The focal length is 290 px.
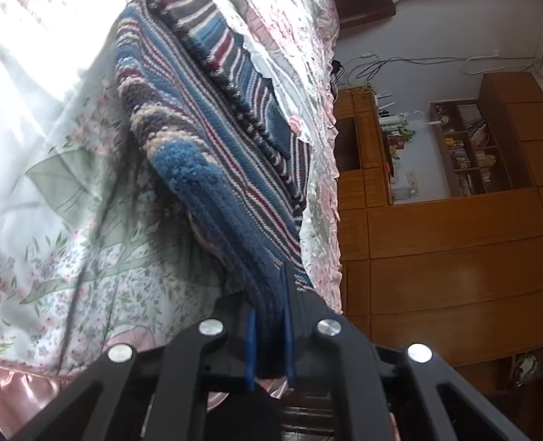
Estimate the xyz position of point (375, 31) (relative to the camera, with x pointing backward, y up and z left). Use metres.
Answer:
(-1.823, 1.453, -0.819)

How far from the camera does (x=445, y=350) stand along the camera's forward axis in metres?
1.44

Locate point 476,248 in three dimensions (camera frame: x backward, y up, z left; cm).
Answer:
(-157.2, -20.6, -133.6)

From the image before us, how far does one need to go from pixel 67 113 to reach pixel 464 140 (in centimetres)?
295.1

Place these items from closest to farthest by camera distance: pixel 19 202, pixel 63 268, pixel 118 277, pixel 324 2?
1. pixel 19 202
2. pixel 63 268
3. pixel 118 277
4. pixel 324 2

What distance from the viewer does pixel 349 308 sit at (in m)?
1.80

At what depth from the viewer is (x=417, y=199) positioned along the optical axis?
241.8cm

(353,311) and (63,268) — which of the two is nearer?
(63,268)

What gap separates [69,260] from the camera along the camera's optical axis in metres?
0.16

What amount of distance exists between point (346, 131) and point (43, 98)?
2416mm

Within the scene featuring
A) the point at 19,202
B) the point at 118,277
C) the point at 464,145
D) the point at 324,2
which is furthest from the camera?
the point at 464,145

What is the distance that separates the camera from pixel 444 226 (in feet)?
5.64

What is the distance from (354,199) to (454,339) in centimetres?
121.3

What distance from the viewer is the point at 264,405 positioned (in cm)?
40.0

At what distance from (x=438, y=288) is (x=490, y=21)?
2.16 m

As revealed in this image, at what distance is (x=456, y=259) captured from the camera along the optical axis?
63.31 inches

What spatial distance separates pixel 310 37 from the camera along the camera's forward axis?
1043mm

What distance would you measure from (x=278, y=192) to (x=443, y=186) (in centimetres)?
244.3

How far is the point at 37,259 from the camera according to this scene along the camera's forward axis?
0.14 m

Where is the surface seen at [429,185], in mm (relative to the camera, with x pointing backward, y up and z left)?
(-2426, 308, -1467)

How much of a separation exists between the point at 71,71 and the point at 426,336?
76.40 inches

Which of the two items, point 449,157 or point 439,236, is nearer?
point 439,236

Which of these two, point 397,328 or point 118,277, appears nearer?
point 118,277
